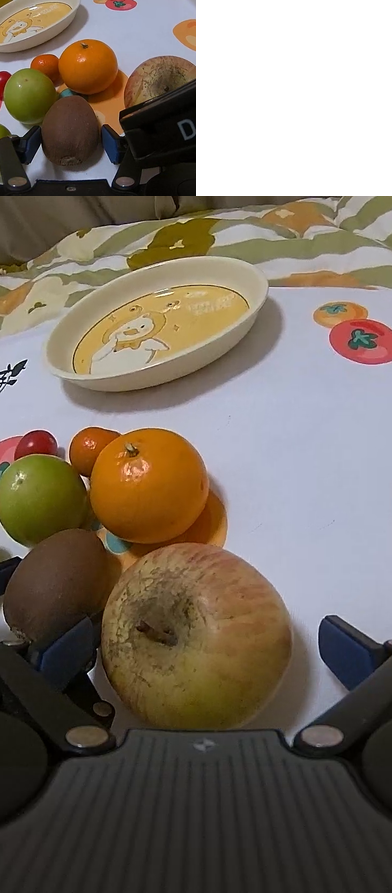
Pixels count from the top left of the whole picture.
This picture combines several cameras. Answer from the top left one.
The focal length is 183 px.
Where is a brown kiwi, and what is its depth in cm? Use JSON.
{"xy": [70, 129], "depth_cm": 13.1}
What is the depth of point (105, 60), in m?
0.17
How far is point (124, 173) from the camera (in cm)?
6.8
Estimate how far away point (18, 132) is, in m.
0.18
